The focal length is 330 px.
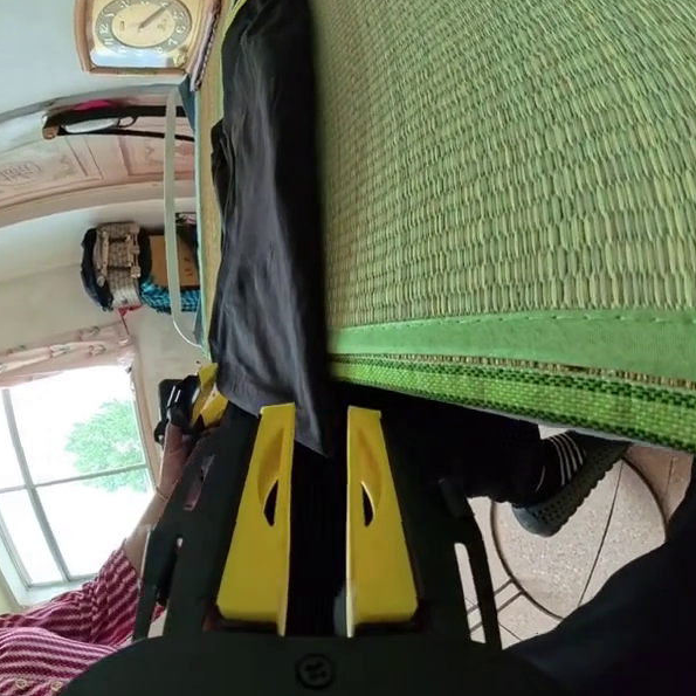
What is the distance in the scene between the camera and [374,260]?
21.7 centimetres

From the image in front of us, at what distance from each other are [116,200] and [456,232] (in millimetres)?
2531

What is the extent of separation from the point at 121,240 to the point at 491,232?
107.69 inches

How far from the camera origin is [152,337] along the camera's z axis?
298.2 centimetres

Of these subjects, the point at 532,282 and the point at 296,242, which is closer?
the point at 532,282

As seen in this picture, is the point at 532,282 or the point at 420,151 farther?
the point at 420,151

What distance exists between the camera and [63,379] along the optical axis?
265.4 cm

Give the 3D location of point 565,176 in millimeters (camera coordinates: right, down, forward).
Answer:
(77, -65, 99)

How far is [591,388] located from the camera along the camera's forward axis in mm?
98

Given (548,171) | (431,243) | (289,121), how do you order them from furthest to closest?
(289,121) > (431,243) > (548,171)

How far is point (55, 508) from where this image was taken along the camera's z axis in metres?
2.650

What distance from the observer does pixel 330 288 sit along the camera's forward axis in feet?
0.906

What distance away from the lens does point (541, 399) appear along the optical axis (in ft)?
0.386

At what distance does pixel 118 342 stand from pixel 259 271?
10.489 feet

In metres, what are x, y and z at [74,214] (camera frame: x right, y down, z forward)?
(-1.849, -1.050, 1.767)

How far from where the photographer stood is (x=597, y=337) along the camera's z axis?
0.094 metres

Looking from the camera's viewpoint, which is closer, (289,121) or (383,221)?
(383,221)

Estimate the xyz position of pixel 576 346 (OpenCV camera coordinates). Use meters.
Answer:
(0.079, -0.004, 0.102)

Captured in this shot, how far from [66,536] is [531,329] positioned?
4948mm

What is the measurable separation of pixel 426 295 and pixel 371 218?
0.260 ft

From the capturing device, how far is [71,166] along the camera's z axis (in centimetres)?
136.5

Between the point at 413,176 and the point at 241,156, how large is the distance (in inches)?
13.94

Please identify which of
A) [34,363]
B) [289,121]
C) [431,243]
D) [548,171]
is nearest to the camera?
[548,171]
